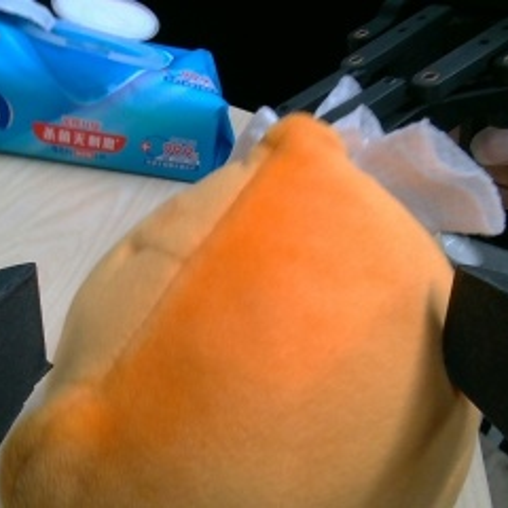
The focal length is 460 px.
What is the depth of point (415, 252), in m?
0.09
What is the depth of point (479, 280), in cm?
8.0
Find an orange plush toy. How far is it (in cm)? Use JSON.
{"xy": [252, 392], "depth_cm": 8.6}
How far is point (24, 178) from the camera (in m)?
0.30
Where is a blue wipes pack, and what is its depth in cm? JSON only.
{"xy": [47, 89], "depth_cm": 29.0}
